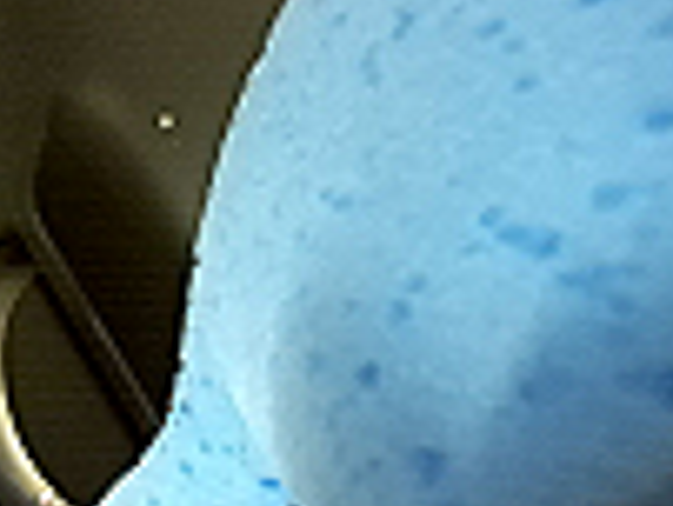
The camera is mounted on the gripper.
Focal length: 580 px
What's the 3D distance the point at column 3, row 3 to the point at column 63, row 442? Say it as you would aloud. Eight inches.
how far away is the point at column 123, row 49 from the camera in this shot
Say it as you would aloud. Nine inches.
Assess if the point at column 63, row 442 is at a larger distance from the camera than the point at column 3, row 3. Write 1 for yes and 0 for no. 0
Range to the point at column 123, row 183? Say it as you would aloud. Nine inches.
